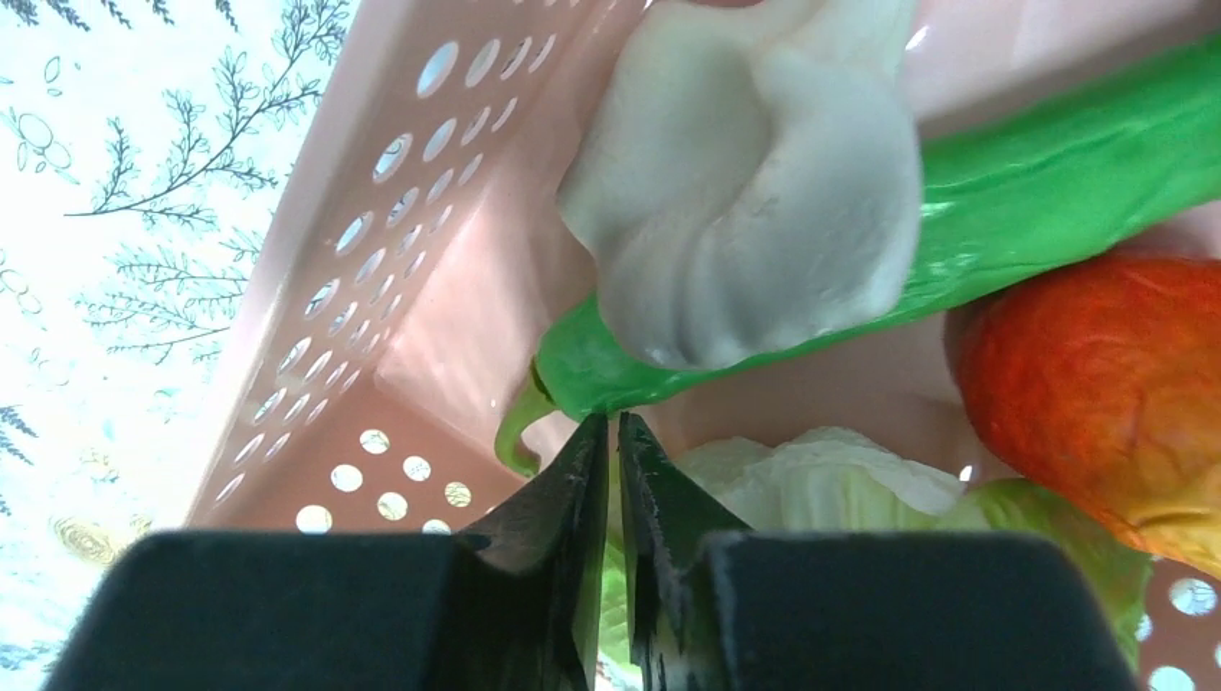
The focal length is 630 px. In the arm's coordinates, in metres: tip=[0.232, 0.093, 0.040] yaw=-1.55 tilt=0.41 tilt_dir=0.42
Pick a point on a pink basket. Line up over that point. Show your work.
Pink basket: pixel (464, 295)
Going straight down, the gripper lands at: (615, 422)
Gap right in the image ≈ -0.050 m
Gap up in the image ≈ 0.017 m
Image right, in the arm's axes = (cos(yaw), sin(yaw)) = (cos(-1.55), sin(-1.55)) = (0.021, -1.000)
Image up, in the arm's axes = (-sin(yaw), cos(yaw)) = (1.000, 0.021)
Move = gap right × image right + gap up × image up = -0.050 × (0.021, -1.000) + 0.017 × (1.000, 0.021) = (0.016, 0.050) m
Target = tip + move = (0.232, 0.093) + (0.016, 0.050) = (0.248, 0.143) m
Distance to move = √(0.016² + 0.050²) = 0.052 m
Lined up before moving (within 0.02 m)? 0.052 ≥ 0.02, so no
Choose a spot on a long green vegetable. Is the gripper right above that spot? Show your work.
Long green vegetable: pixel (1057, 180)
Going straight down, the gripper lands at: (615, 422)
Gap right in the image ≈ 0.083 m
Gap up in the image ≈ 0.060 m
Image right, in the arm's axes = (cos(yaw), sin(yaw)) = (cos(-1.55), sin(-1.55)) = (0.021, -1.000)
Image up, in the arm's axes = (-sin(yaw), cos(yaw)) = (1.000, 0.021)
Move = gap right × image right + gap up × image up = 0.083 × (0.021, -1.000) + 0.060 × (1.000, 0.021) = (0.062, -0.082) m
Target = tip + move = (0.232, 0.093) + (0.062, -0.082) = (0.294, 0.011) m
Distance to move = √(0.062² + (-0.082)²) = 0.103 m
Lined up (within 0.02 m)? 0.103 ≥ 0.02, so no
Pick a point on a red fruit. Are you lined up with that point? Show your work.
Red fruit: pixel (1092, 349)
Going straight down, the gripper lands at: (615, 422)
Gap right in the image ≈ 0.096 m
Gap up in the image ≈ 0.030 m
Image right, in the arm's axes = (cos(yaw), sin(yaw)) = (cos(-1.55), sin(-1.55)) = (0.021, -1.000)
Image up, in the arm's axes = (-sin(yaw), cos(yaw)) = (1.000, 0.021)
Move = gap right × image right + gap up × image up = 0.096 × (0.021, -1.000) + 0.030 × (1.000, 0.021) = (0.032, -0.095) m
Target = tip + move = (0.232, 0.093) + (0.032, -0.095) = (0.264, -0.002) m
Distance to move = √(0.032² + (-0.095)²) = 0.100 m
Lined up (within 0.02 m)? 0.100 ≥ 0.02, so no
